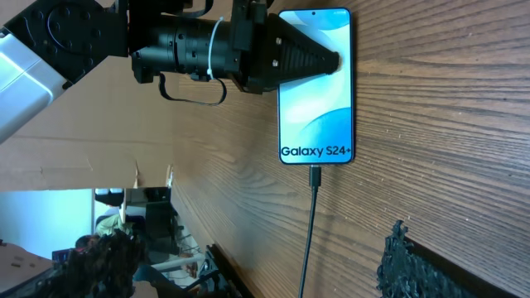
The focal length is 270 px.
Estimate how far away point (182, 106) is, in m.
0.808
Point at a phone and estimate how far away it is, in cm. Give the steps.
Position in the image: (315, 98)
Edges: (280, 86), (353, 86)
Size in pixels = 353 - 280 = 73 px
True size ≈ 7.3 cm
Distance = focal length × true size / size in pixels = 270 × 7.3 / 73 = 27.0 cm
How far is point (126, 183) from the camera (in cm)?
84.4
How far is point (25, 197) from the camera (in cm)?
286.7
